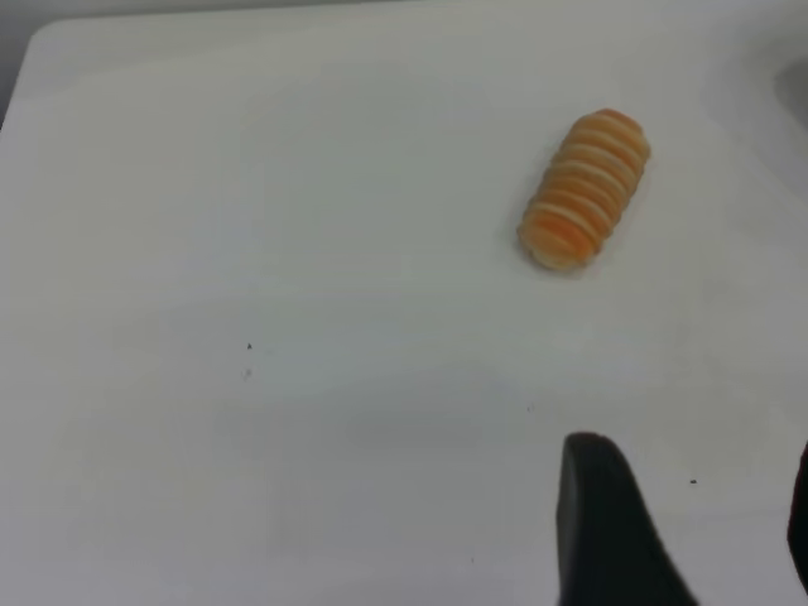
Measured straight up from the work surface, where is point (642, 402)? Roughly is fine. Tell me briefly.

Point (642, 402) is 0in above the work surface.

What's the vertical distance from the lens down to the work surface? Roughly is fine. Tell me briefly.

The lens's height over the work surface is 18in.

